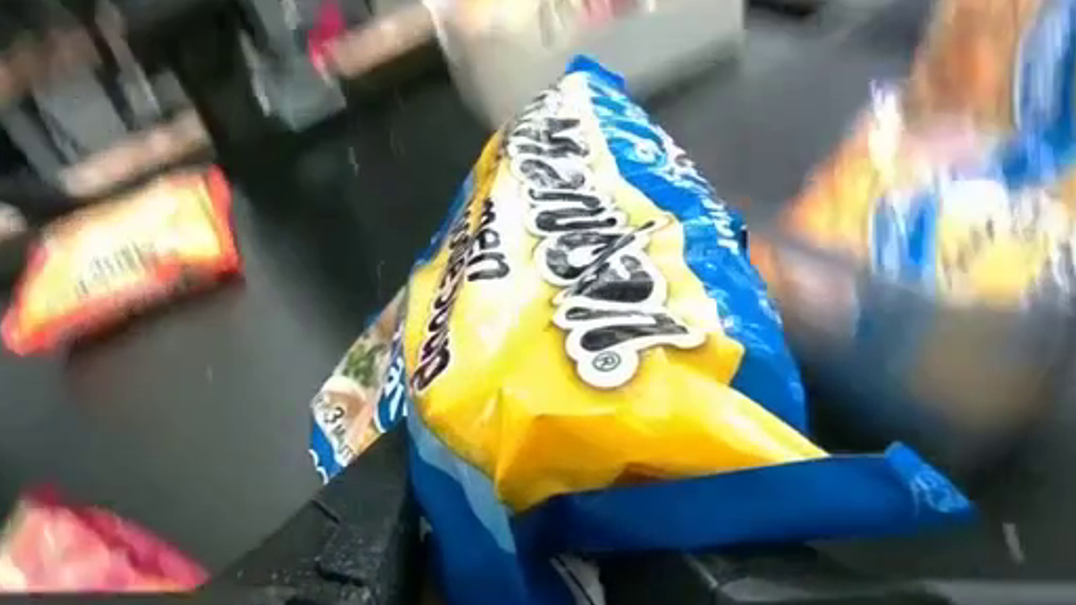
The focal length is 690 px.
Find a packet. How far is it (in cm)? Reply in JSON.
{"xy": [146, 246], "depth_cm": 42.7}
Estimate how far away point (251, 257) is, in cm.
44.1
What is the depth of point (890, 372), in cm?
20.1
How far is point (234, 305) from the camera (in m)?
0.404
